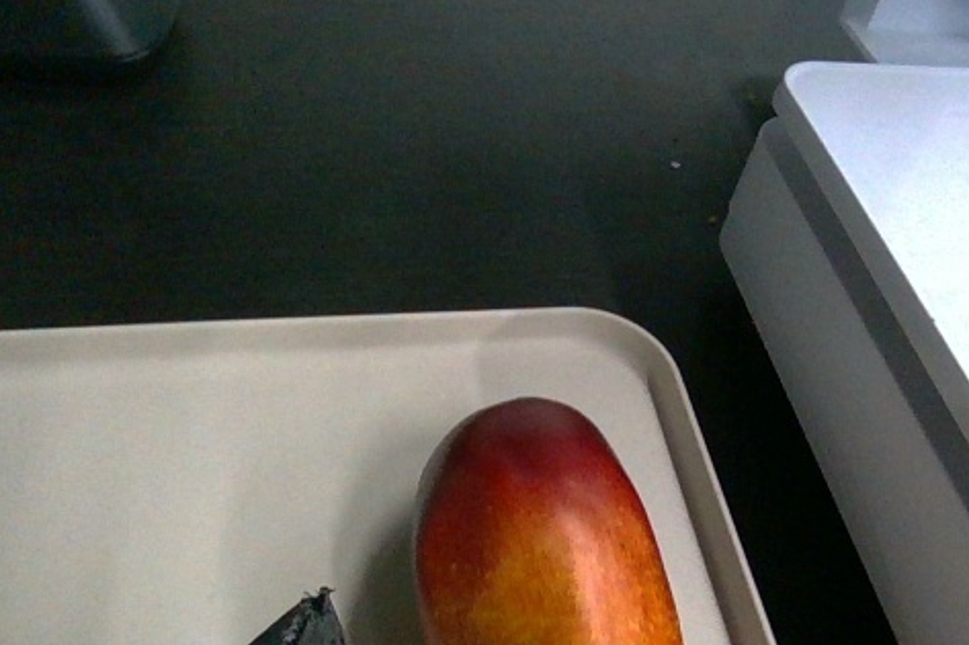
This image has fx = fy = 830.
gripper advance to level with the dark red mango at column 550, row 639 (centimetres): 5
measured fingertip distance to the beige tray at column 105, row 486 (centimetres): 20
end effector aim correction toward the dark red mango at column 550, row 639 (centimetres; count left and up as positive): +2, -6
